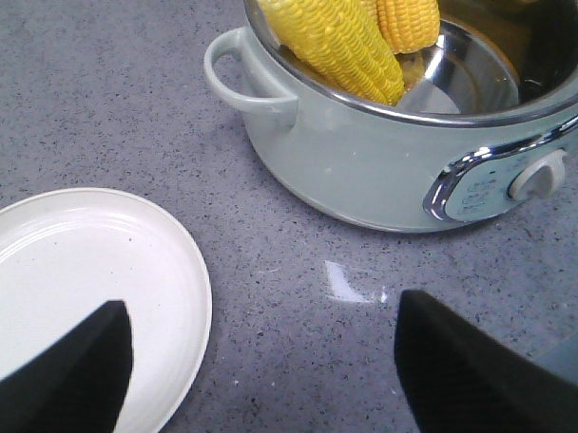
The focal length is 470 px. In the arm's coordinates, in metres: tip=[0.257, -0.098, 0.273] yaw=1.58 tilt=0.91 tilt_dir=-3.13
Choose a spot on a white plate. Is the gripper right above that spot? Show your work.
White plate: at (61, 252)
Where the gripper would land: (258, 423)
Offset right in the image ≈ -0.142 m
Offset up in the image ≈ 0.111 m
Image right, in the arm's axes = (cos(yaw), sin(yaw)) = (cos(1.58), sin(1.58)) = (-0.009, 1.000)
Image up, in the arm's axes = (-sin(yaw), cos(yaw)) = (-1.000, -0.009)
Move = offset right · image right + offset up · image up = -0.142 · (-0.009, 1.000) + 0.111 · (-1.000, -0.009) = (-0.110, -0.143) m
Target = tip + move = (0.257, -0.098) + (-0.110, -0.143) = (0.147, -0.241) m
Length of the move = √((-0.110)² + (-0.143)²) = 0.180 m
Lined up (within 0.02 m)? 0.180 ≥ 0.02, so no
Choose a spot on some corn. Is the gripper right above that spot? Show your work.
Corn: at (332, 35)
Where the gripper would land: (258, 423)
Offset right in the image ≈ 0.037 m
Offset up in the image ≈ 0.176 m
Image right, in the arm's axes = (cos(yaw), sin(yaw)) = (cos(1.58), sin(1.58)) = (-0.009, 1.000)
Image up, in the arm's axes = (-sin(yaw), cos(yaw)) = (-1.000, -0.009)
Move = offset right · image right + offset up · image up = 0.037 · (-0.009, 1.000) + 0.176 · (-1.000, -0.009) = (-0.176, 0.035) m
Target = tip + move = (0.257, -0.098) + (-0.176, 0.035) = (0.081, -0.063) m
Length of the move = √((-0.176)² + 0.035²) = 0.179 m
Lined up (within 0.02 m)? 0.179 ≥ 0.02, so no
